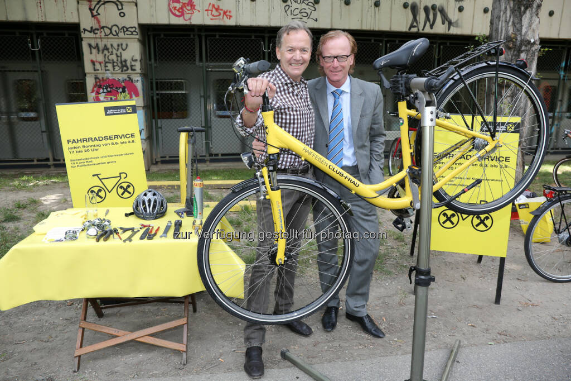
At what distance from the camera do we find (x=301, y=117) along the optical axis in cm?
258

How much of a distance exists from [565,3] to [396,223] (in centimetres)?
1090

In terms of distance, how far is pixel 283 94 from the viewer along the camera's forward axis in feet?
8.30

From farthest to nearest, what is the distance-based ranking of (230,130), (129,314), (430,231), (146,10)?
(230,130)
(146,10)
(129,314)
(430,231)

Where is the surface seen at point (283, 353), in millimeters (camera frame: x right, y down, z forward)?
(-14, 1134, 2715)

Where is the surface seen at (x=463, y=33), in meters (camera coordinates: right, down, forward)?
(4.44, -3.91, 9.75)

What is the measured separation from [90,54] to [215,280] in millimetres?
8109

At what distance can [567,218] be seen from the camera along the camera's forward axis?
538 centimetres

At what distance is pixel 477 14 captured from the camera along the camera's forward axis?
9.64 m

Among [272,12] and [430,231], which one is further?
[272,12]

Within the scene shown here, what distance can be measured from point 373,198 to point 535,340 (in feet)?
5.82

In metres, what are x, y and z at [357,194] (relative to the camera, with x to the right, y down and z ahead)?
(0.47, 0.03, 2.55)

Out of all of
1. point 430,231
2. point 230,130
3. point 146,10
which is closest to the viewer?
point 430,231

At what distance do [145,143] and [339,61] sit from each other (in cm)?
760

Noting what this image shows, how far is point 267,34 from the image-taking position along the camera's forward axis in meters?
9.57

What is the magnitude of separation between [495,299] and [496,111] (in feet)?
6.31

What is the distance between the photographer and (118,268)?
247 centimetres

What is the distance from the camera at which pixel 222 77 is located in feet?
33.4

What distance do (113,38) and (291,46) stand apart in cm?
764

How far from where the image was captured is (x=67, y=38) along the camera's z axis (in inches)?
371

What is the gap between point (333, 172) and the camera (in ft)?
7.97

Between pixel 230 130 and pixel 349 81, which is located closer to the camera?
pixel 349 81

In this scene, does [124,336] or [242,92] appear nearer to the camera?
[242,92]
